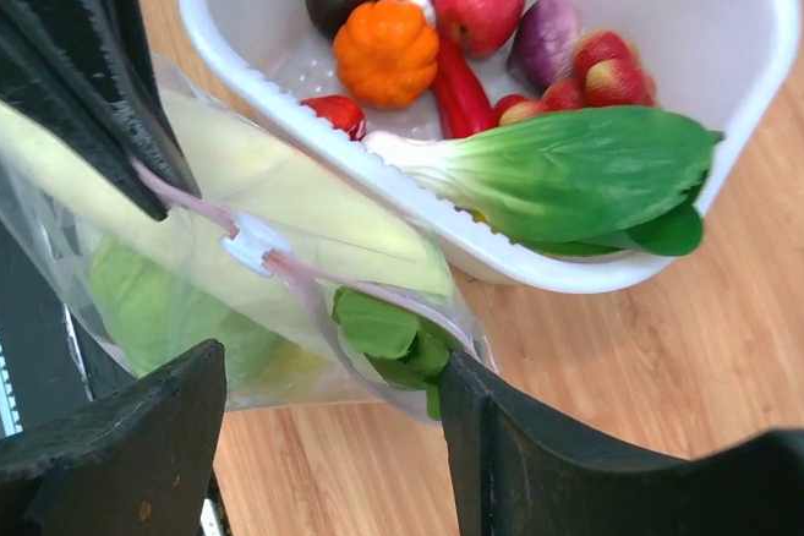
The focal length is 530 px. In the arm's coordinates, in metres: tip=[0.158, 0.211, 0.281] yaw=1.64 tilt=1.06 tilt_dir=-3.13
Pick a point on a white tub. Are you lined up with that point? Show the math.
White tub: pixel (715, 43)
Spot straight below the gripper: (331, 354)
Error right in the picture ≈ 0.266 m
Error up in the picture ≈ 0.218 m
Picture right, in the arm's axes = (cos(yaw), sin(yaw)) = (cos(1.64), sin(1.64)) = (-0.069, 0.998)
Picture up, in the arm's axes = (-sin(yaw), cos(yaw)) = (-0.998, -0.069)
Move = error right * picture right + error up * picture up = 0.266 * (-0.069, 0.998) + 0.218 * (-0.998, -0.069) = (-0.236, 0.250) m
Goal = tip + move = (0.158, 0.211) + (-0.236, 0.250) = (-0.078, 0.461) m
Distance to move = sqrt((-0.236)^2 + 0.250^2) = 0.344 m
Lined up (within 0.02 m)? 0.344 >= 0.02, so no
